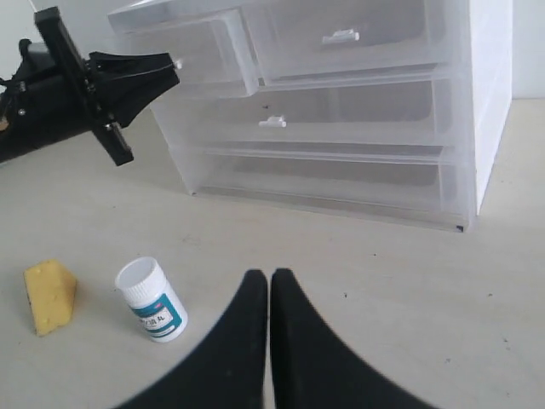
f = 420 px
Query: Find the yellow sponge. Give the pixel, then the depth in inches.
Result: (50, 295), 17.1 in
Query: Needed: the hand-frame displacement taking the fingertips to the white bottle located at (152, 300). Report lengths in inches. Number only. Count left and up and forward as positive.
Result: [3.7, -5.3, 7.4]
